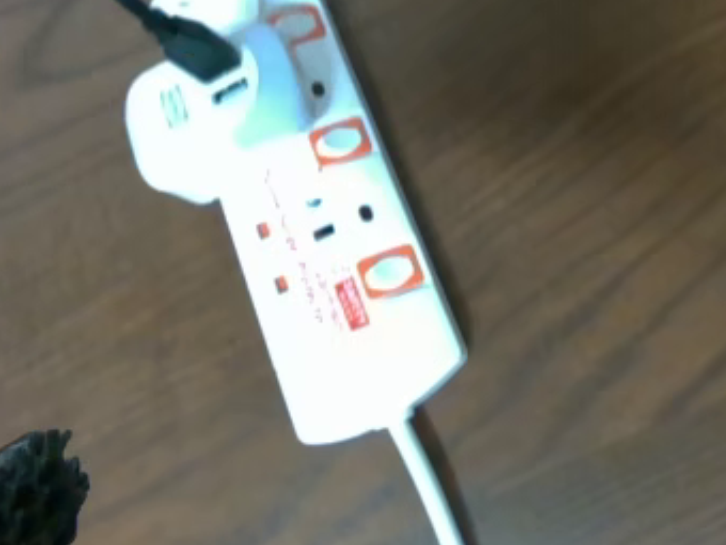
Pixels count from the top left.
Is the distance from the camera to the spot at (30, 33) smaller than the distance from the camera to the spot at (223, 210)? nope
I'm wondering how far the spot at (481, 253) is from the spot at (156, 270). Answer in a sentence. That's roughly 14.1 cm.
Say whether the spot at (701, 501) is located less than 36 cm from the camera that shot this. yep
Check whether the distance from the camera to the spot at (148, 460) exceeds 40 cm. nope
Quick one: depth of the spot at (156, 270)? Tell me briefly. About 30.5 cm from the camera.
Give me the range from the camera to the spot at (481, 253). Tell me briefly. Roughly 26.4 cm.
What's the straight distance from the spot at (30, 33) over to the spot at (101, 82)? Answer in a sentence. It's about 5.4 cm.
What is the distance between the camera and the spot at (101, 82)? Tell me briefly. 32.8 cm.
